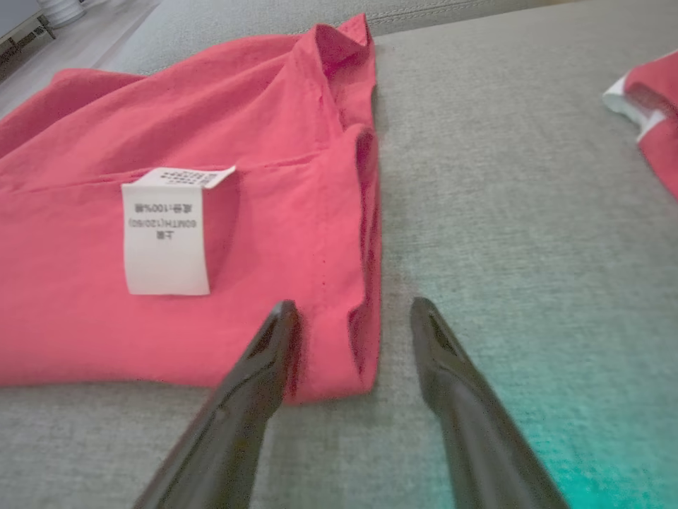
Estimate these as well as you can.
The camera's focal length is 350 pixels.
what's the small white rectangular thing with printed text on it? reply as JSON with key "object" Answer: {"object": "clothing label"}
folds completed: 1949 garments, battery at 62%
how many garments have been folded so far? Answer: 1949 garments
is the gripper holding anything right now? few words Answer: No, the fingers are open and empty.
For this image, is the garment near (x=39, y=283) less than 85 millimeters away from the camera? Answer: no
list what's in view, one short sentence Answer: A pinkish-red garment with a white tag and part of another red and white cloth lie on a grey fabric surface, with two dark gripper fingers in front.
